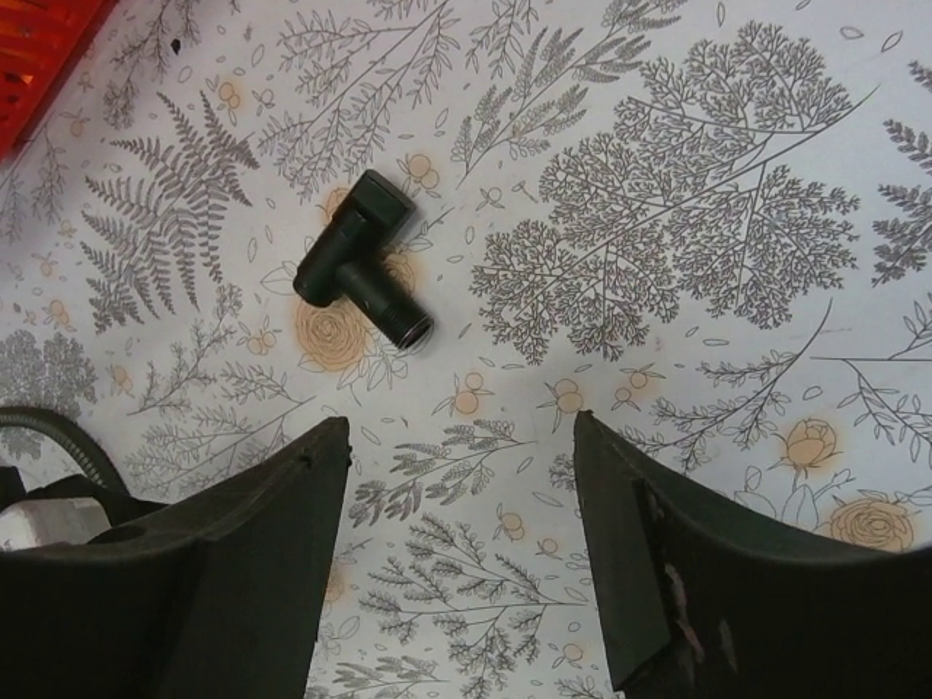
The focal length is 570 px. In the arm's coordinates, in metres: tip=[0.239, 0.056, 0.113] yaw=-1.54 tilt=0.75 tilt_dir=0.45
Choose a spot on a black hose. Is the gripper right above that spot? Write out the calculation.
Black hose: pixel (44, 421)
Where the gripper would land: (551, 356)
Offset right in the image ≈ -0.320 m
Offset up in the image ≈ -0.064 m
Image right, in the arm's axes = (cos(yaw), sin(yaw)) = (cos(-1.54), sin(-1.54)) = (0.031, -1.000)
Image up, in the arm's axes = (-sin(yaw), cos(yaw)) = (1.000, 0.031)
Move = offset right × image right + offset up × image up = -0.320 × (0.031, -1.000) + (-0.064) × (1.000, 0.031) = (-0.074, 0.318) m
Goal = tip + move = (0.239, 0.056) + (-0.074, 0.318) = (0.165, 0.374) m
Length of the move = √((-0.074)² + 0.318²) = 0.326 m
Lined up (within 0.02 m)? 0.326 ≥ 0.02, so no
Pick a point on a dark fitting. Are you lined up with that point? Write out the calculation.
Dark fitting: pixel (341, 265)
Where the gripper would land: (551, 356)
Offset right in the image ≈ -0.088 m
Offset up in the image ≈ 0.038 m
Image right, in the arm's axes = (cos(yaw), sin(yaw)) = (cos(-1.54), sin(-1.54)) = (0.031, -1.000)
Image up, in the arm's axes = (-sin(yaw), cos(yaw)) = (1.000, 0.031)
Move = offset right × image right + offset up × image up = -0.088 × (0.031, -1.000) + 0.038 × (1.000, 0.031) = (0.035, 0.089) m
Goal = tip + move = (0.239, 0.056) + (0.035, 0.089) = (0.274, 0.145) m
Length of the move = √(0.035² + 0.089²) = 0.096 m
Lined up (within 0.02 m)? 0.096 ≥ 0.02, so no
